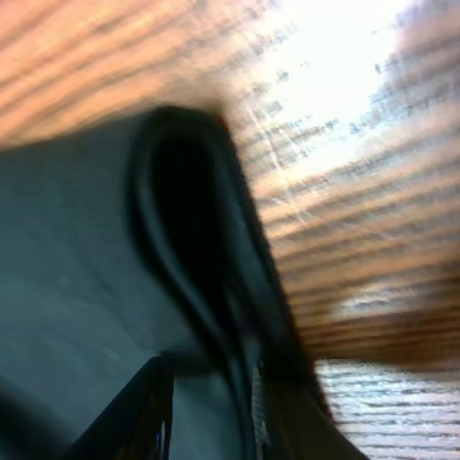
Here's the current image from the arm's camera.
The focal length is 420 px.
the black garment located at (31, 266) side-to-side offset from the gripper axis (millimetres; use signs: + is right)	-55
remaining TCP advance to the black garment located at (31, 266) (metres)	0.038
